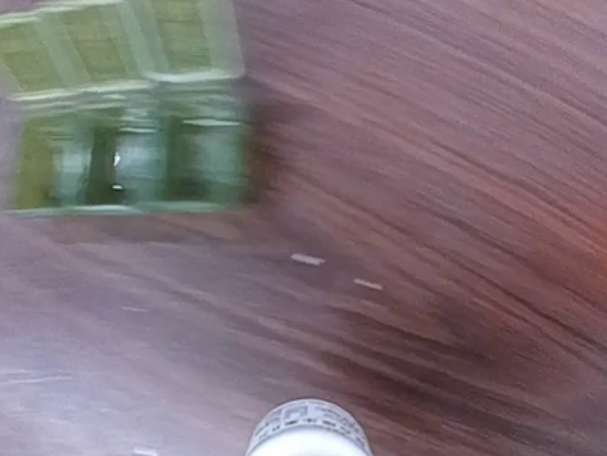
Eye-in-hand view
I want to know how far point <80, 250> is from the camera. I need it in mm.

183 mm

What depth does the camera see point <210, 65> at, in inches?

6.3 in

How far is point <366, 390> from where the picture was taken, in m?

0.166 m

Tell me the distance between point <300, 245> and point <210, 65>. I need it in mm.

67 mm

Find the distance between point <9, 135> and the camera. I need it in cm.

19.5 cm

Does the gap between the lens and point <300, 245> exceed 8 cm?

yes

